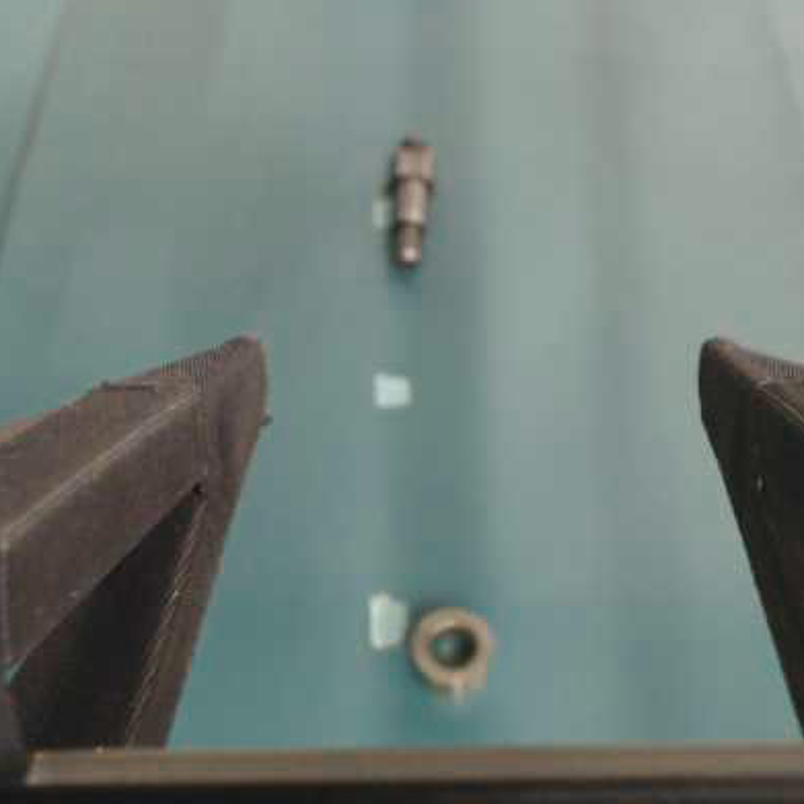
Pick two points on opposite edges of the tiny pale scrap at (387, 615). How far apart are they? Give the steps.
True size ≈ 1.8 cm
Edge pixels: (387, 593), (387, 650)
Apparent size = 650 - 593 = 57 px
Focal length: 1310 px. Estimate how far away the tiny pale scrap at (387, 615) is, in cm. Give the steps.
Depth = focal length × true size / apparent size = 1310 × 1.8 / 57 = 41.4 cm
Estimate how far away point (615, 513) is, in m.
0.43
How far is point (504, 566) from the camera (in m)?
0.42
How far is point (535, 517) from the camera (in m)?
0.43
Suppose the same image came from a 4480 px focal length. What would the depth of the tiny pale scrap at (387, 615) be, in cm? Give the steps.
Depth = focal length × true size / apparent size = 4480 × 1.8 / 57 = 141.5 cm
